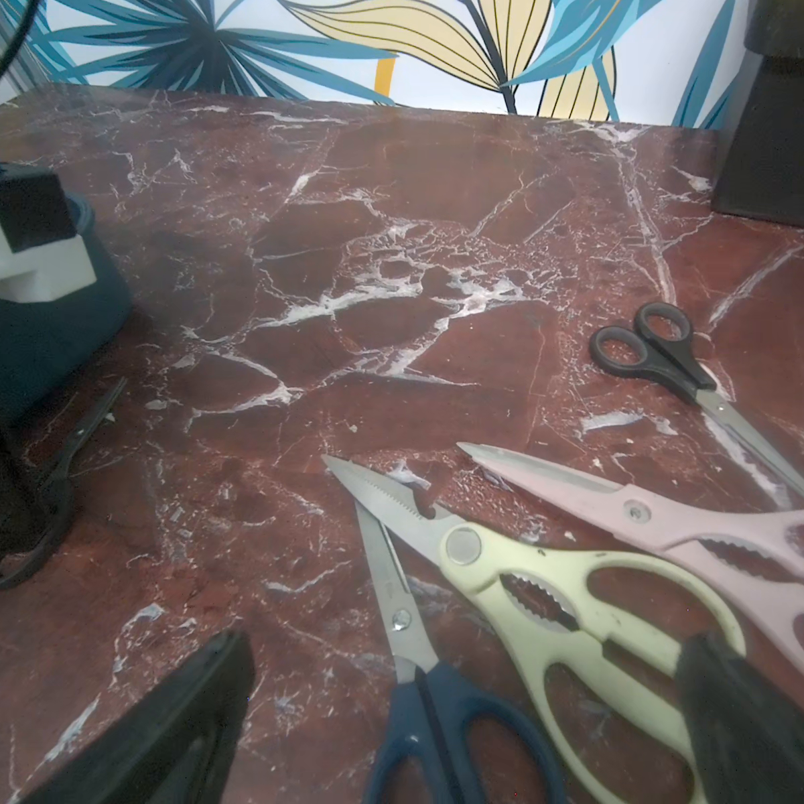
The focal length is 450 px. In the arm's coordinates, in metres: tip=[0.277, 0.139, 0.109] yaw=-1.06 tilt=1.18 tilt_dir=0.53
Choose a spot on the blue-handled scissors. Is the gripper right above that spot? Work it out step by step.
Blue-handled scissors: at (438, 701)
Where the gripper would land: (473, 721)
Offset right in the picture ≈ -0.012 m
Offset up in the picture ≈ 0.005 m
Picture right, in the arm's axes = (cos(yaw), sin(yaw)) = (cos(-1.06), sin(-1.06)) = (0.489, -0.872)
Picture up, in the arm's axes = (-sin(yaw), cos(yaw)) = (0.872, 0.489)
Move = offset right × picture right + offset up × picture up = -0.012 × (0.489, -0.872) + 0.005 × (0.872, 0.489) = (-0.002, 0.013) m
New position = tip + move = (0.277, 0.139) + (-0.002, 0.013) = (0.275, 0.152) m
Distance to move = √((-0.002)² + 0.013²) = 0.013 m
Lined up (within 0.02 m)? 0.013 < 0.02, so yes
